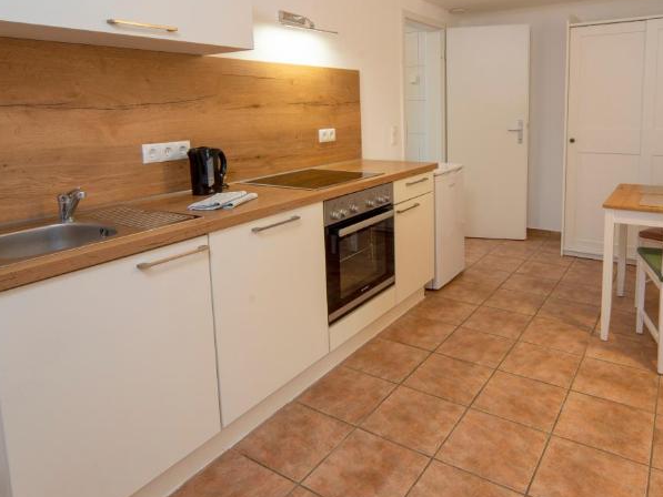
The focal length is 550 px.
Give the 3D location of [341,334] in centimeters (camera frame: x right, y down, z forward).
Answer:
(6, 41, 263)

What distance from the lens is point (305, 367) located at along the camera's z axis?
241 cm

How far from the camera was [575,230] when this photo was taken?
14.5 ft

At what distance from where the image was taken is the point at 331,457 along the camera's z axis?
2.02 m

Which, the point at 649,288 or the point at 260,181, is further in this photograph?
the point at 649,288

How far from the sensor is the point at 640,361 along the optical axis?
258 cm

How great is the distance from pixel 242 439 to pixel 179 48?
1550 millimetres

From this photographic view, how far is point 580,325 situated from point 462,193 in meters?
1.26

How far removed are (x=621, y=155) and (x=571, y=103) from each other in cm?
57

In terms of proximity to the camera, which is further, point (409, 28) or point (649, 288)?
point (409, 28)

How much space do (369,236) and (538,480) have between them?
4.58 ft

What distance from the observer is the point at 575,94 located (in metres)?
4.23

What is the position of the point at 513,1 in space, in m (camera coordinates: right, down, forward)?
(1.55, -2.10, 4.52)

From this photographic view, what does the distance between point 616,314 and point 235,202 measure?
2.40m

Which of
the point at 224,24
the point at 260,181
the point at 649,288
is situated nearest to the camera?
the point at 224,24

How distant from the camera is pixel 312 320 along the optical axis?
95.1 inches

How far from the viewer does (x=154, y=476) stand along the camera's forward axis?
1783 mm

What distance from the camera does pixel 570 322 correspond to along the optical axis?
3.07 meters

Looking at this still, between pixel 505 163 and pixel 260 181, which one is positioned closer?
pixel 260 181

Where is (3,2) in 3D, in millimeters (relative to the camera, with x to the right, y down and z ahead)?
(-862, -654, 1541)

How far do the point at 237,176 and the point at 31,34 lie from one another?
3.59 feet

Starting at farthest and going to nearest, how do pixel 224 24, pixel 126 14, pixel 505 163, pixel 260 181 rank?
pixel 505 163 → pixel 260 181 → pixel 224 24 → pixel 126 14

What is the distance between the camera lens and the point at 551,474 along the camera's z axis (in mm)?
1827
